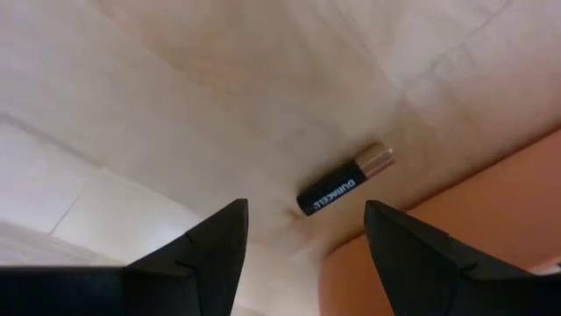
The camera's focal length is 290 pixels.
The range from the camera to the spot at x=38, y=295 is 3.5 centimetres.
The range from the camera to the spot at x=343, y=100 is 9.8 centimetres.
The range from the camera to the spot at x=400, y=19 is 8.6 centimetres.
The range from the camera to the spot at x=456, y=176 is 12.8 centimetres.
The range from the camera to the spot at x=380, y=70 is 9.4 centimetres.
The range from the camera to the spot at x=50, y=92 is 8.3 centimetres.
